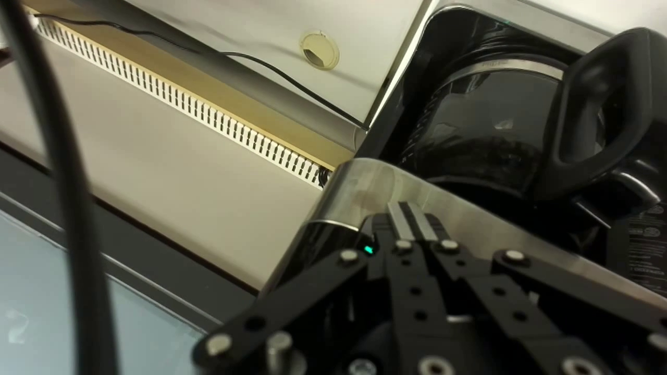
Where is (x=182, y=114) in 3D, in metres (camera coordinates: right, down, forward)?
(-0.296, -0.145, 0.741)

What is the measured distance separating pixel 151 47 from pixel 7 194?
355 millimetres

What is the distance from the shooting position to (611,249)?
0.895 feet

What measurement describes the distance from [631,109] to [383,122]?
16.6 centimetres

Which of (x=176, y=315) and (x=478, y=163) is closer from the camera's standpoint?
(x=478, y=163)

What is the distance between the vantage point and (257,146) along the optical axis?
71.7 cm

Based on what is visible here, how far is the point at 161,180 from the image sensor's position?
25.32 inches

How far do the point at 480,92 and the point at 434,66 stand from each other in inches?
2.78

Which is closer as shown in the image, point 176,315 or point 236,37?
point 176,315

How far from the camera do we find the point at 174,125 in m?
0.719

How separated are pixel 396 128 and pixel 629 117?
15.8cm

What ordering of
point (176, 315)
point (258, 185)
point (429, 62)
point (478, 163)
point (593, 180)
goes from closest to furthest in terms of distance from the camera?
point (593, 180), point (478, 163), point (429, 62), point (176, 315), point (258, 185)

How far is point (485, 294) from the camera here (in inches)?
3.83

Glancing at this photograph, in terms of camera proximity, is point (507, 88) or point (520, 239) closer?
point (520, 239)

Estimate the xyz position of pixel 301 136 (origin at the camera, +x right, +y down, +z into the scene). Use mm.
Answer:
(-63, -98, 709)

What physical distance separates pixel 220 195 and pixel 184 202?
57 mm

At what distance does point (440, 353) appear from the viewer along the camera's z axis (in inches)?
2.98

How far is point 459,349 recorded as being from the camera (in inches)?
3.03

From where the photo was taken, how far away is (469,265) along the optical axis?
0.392 ft

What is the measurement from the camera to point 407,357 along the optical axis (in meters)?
0.075

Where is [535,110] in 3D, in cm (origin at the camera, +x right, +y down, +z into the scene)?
(14.6, -5.7, 27.8)

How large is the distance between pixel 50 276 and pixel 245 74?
47.7 centimetres

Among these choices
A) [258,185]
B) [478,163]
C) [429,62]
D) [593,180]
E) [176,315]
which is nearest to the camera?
[593,180]
